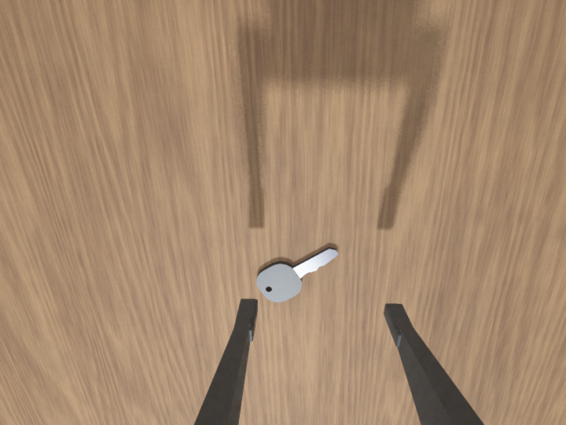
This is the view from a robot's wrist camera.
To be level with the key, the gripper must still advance 3.3 cm.
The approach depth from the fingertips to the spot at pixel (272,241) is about 3.6 cm.
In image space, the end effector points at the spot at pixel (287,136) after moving up.
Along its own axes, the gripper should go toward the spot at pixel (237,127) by 4.4 cm left and 8.3 cm up.
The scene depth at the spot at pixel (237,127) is 16.5 cm.
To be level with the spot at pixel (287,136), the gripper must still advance 3.6 cm.
